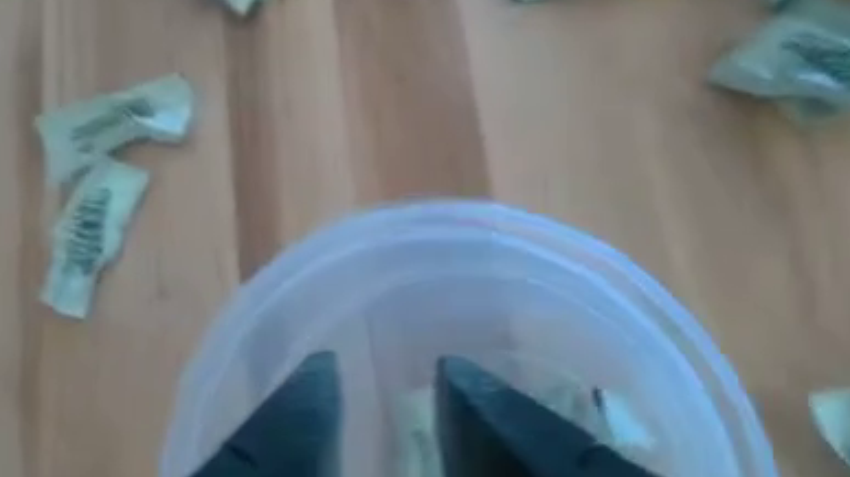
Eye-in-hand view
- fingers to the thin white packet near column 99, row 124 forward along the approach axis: 178 millimeters
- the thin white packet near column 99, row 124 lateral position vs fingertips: 100 millimeters left
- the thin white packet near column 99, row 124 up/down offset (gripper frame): 9 millimeters up
